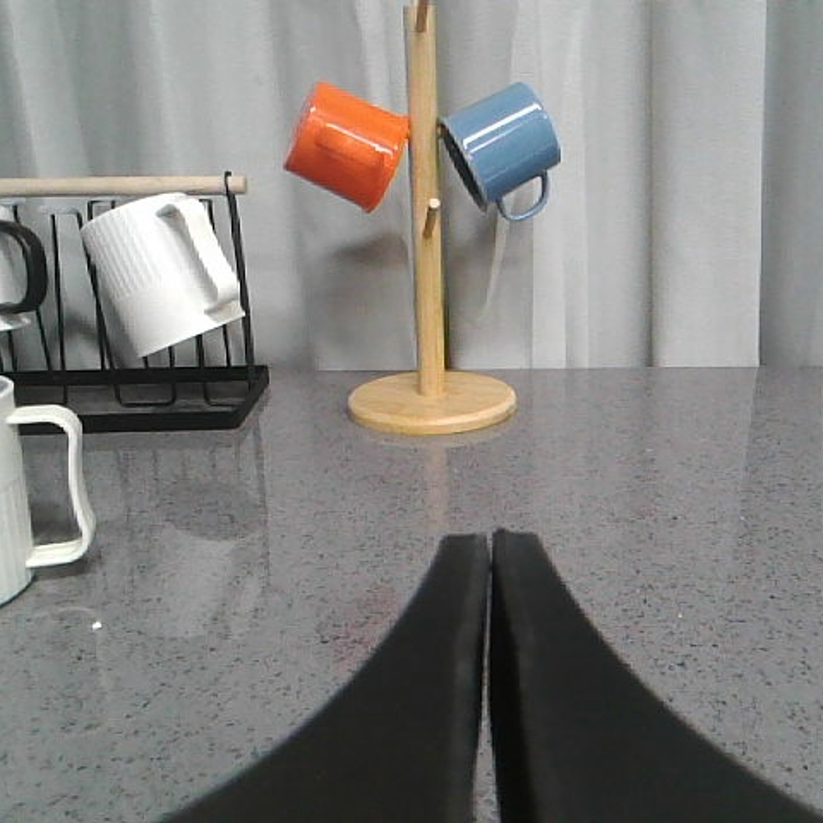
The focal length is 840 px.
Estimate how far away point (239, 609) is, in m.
0.385
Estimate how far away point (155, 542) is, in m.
0.450
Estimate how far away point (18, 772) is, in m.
0.288
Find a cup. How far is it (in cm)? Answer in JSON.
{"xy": [348, 141], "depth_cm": 60.4}
